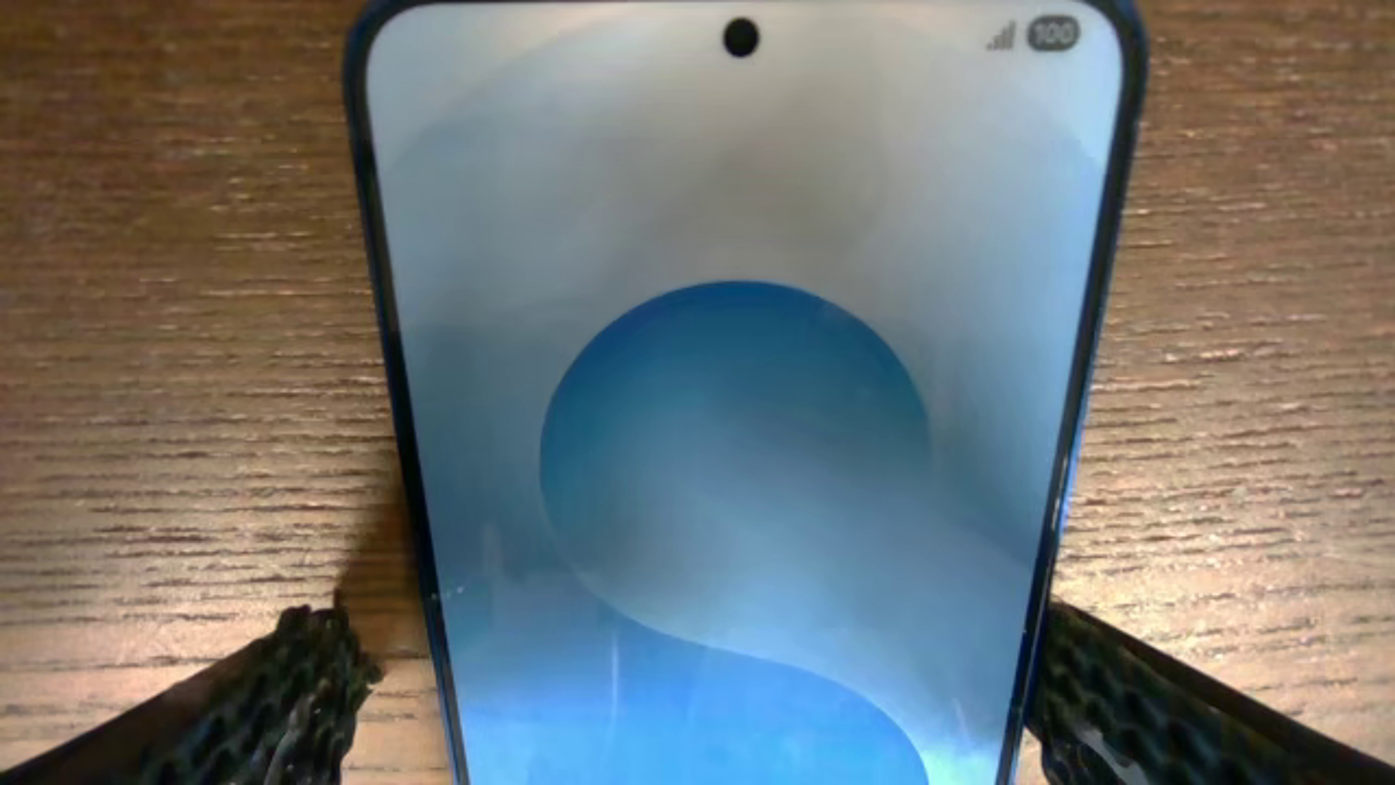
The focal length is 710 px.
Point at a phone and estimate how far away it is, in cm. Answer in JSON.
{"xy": [744, 214], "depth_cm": 7.3}
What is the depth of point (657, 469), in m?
0.082
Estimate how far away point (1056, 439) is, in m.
0.082
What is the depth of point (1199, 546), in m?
0.094
